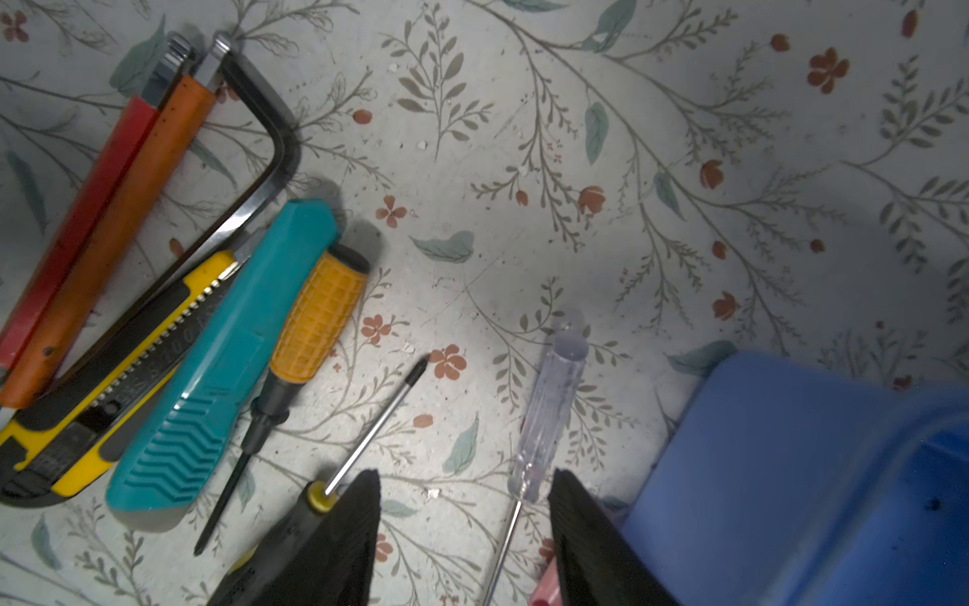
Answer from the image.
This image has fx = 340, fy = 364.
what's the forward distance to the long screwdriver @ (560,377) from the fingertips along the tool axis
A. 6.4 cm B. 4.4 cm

A

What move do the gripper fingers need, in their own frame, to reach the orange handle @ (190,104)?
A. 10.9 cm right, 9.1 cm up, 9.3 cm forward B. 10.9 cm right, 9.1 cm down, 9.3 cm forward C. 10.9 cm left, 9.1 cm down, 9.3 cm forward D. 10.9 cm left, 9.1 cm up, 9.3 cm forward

D

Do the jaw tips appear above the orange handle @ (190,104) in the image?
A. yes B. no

B

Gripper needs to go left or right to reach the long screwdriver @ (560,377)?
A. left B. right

B

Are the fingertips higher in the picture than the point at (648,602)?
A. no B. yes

B

